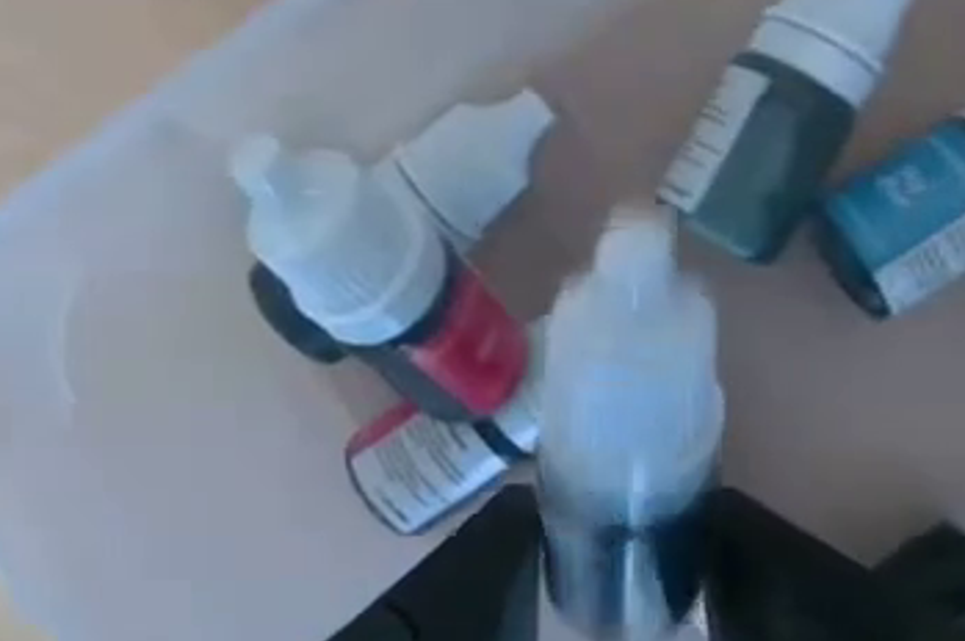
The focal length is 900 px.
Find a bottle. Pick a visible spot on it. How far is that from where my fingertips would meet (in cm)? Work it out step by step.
Where the fingertips would meet: at (630, 522), depth ≈ 10.9 cm
Bottle: at (770, 136), depth ≈ 11.4 cm
Ahead = object depth - fingertip depth = 11.4 - 10.9 = 0.5 cm
Right of the fingertips ≈ 1.8 cm
Down from the fingertips ≈ -4.8 cm
Straight-line distance = sqrt(ahead^2 + right^2 + down^2) = sqrt(0.5^2 + 1.8^2 + (-4.8)^2) = 5.2 cm
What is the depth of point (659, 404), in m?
0.09
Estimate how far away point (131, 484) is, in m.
0.15
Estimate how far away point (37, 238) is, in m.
0.15
